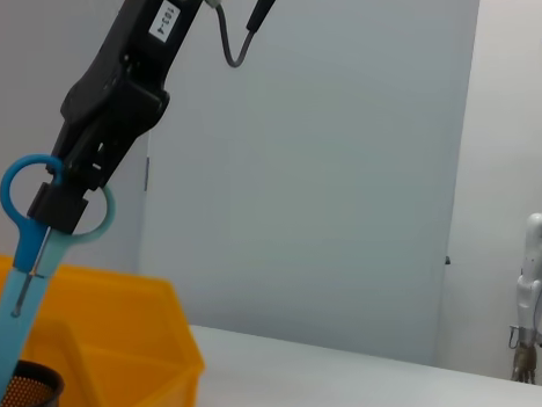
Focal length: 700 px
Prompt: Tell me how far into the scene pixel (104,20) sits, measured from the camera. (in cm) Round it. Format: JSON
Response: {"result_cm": 78}

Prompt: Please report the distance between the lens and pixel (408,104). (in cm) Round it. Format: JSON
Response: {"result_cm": 88}

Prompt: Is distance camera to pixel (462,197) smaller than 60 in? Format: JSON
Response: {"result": false}

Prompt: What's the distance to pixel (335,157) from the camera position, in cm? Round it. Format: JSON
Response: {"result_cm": 89}

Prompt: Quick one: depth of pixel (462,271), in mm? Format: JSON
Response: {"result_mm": 2549}

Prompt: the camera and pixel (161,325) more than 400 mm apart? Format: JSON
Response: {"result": true}

